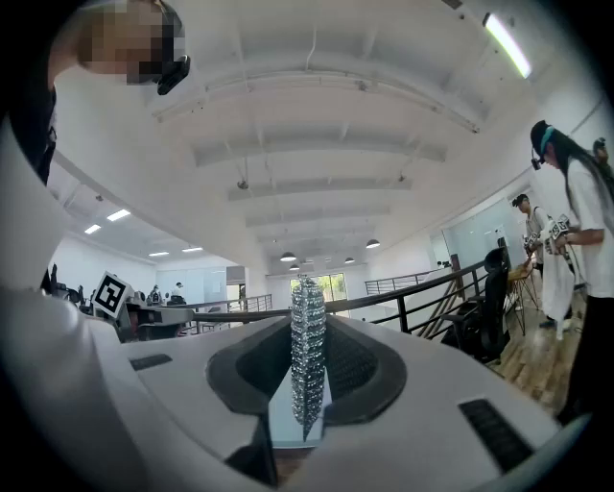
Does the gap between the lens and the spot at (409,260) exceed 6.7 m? nope
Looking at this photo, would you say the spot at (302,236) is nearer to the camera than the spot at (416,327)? nope
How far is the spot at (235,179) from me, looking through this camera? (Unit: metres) 2.92 m
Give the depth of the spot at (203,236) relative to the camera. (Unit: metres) 2.82 m
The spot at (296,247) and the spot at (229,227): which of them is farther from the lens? the spot at (296,247)
